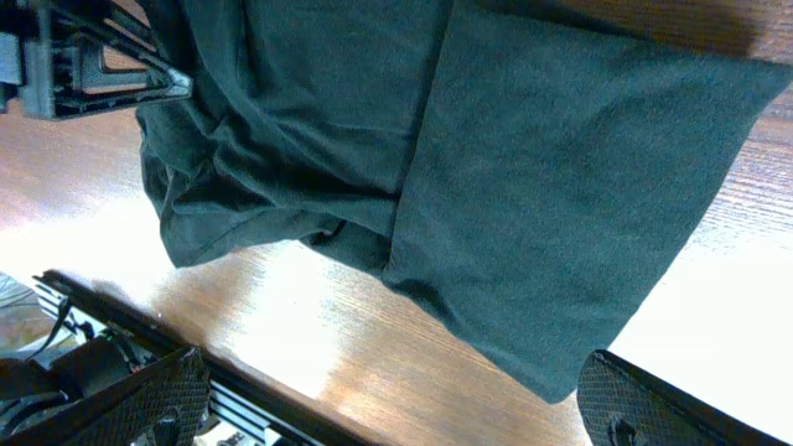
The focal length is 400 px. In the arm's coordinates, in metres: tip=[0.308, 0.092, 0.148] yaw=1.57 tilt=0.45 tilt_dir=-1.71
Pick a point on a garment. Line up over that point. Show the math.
Garment: pixel (497, 161)
Where the gripper would land: (512, 200)
Gap right in the image ~ -0.010 m
Gap up in the image ~ 0.020 m
Image right, in the arm's axes = (cos(yaw), sin(yaw)) = (cos(1.57), sin(1.57)) = (0.001, 1.000)
Image up, in the arm's axes = (-sin(yaw), cos(yaw)) = (-1.000, 0.001)
Move = gap right * image right + gap up * image up = -0.010 * (0.001, 1.000) + 0.020 * (-1.000, 0.001) = (-0.020, -0.010) m
Target = tip + move = (0.308, 0.092) + (-0.020, -0.010) = (0.288, 0.082) m
Length of the move = sqrt((-0.020)**2 + (-0.010)**2) = 0.022 m
Lined up already (within 0.02 m)? 0.022 >= 0.02, so no
